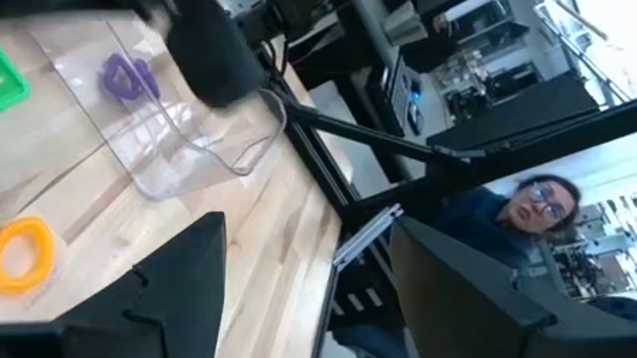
What's the depth to the surface at 236,75? Tell me briefly.

20.8 centimetres.

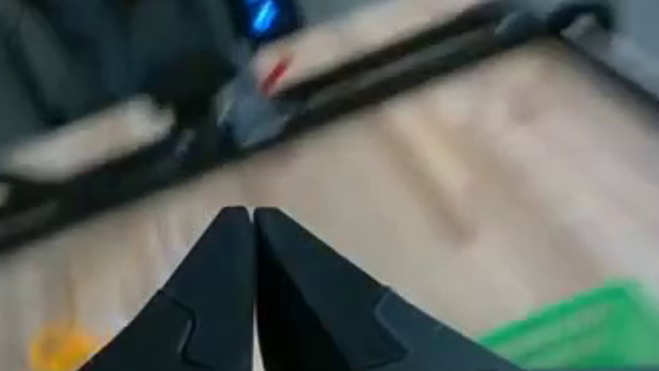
What's the depth to the surface at 576,280? Tell me briefly.

51.7 centimetres.

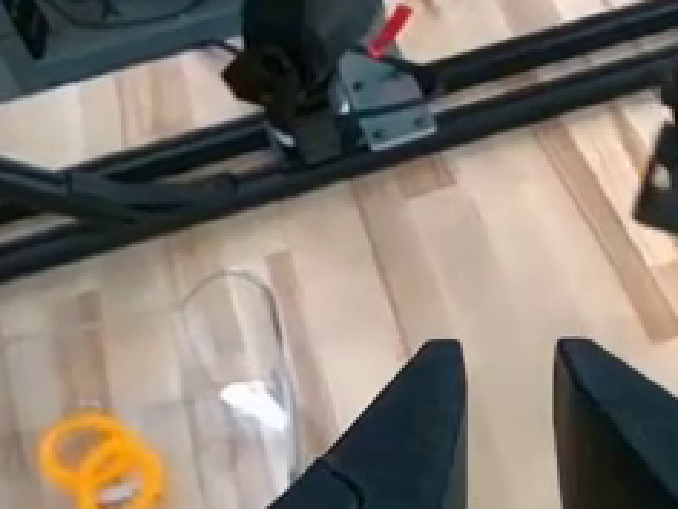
What's the depth to the surface at 621,99? Tell me briefly.

67.2 centimetres.

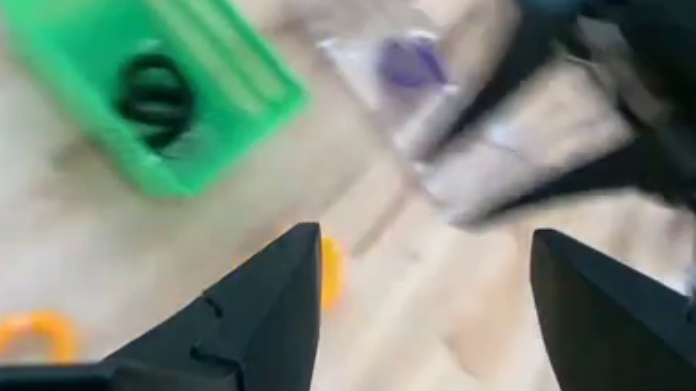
What's the depth to the surface at 603,183? Tell me briefly.

21.1 centimetres.

